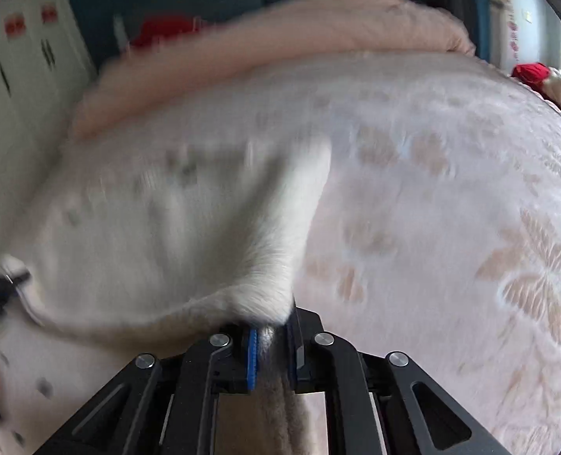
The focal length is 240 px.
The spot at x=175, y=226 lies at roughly 0.201 m from the camera.
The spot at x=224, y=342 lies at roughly 0.076 m from the camera.
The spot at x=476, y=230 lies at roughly 0.135 m from the camera.
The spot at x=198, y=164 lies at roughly 0.266 m from the camera.
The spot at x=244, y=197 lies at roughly 0.199 m from the camera.
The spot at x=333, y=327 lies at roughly 0.118 m from the camera.
